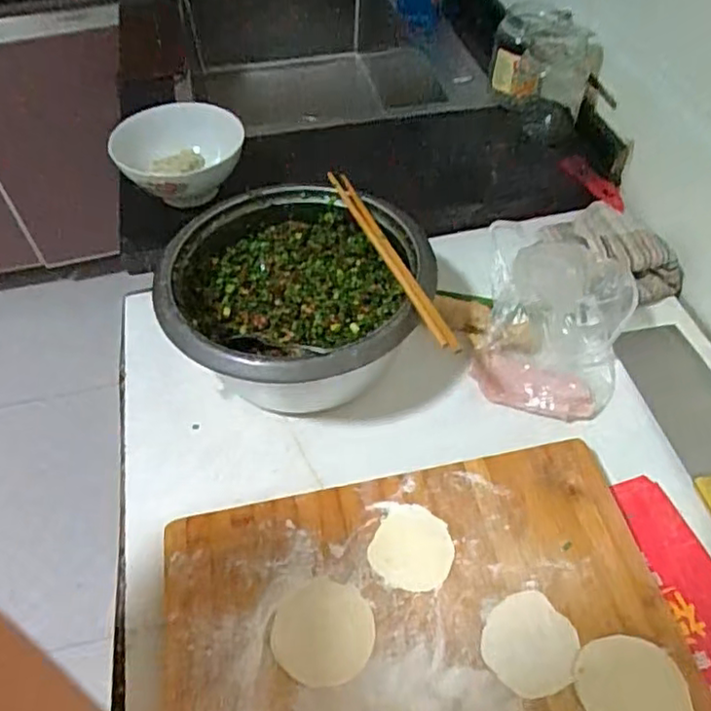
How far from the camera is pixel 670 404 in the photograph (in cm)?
61.9

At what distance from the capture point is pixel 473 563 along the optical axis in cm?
50.6

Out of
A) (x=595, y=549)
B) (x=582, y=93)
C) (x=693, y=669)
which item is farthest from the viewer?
(x=582, y=93)

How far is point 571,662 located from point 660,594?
92 millimetres

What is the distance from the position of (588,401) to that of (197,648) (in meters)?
0.40

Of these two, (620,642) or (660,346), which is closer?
(620,642)

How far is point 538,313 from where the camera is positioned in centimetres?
65.7

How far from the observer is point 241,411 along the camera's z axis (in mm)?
642

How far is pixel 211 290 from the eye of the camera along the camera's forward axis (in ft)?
2.20

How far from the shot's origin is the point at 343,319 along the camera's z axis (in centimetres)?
60.0

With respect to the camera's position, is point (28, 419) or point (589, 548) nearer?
point (589, 548)

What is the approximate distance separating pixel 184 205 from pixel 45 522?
3.904 ft

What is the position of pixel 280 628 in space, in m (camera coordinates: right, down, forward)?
(-0.056, 0.206, 0.483)

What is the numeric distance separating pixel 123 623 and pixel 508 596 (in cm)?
30.8

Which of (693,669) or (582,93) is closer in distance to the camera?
(693,669)

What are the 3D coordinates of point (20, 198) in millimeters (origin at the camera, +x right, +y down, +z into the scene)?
(-823, -387, 1576)

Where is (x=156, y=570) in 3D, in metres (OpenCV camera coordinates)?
(-0.168, 0.181, 0.541)

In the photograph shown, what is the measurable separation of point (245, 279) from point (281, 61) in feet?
3.06

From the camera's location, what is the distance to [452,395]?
2.094ft

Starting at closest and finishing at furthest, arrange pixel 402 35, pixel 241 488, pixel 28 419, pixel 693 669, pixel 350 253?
pixel 693 669 < pixel 241 488 < pixel 350 253 < pixel 402 35 < pixel 28 419

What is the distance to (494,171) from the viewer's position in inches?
37.07

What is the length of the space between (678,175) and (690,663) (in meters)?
0.59

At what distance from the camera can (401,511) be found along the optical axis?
0.54 metres
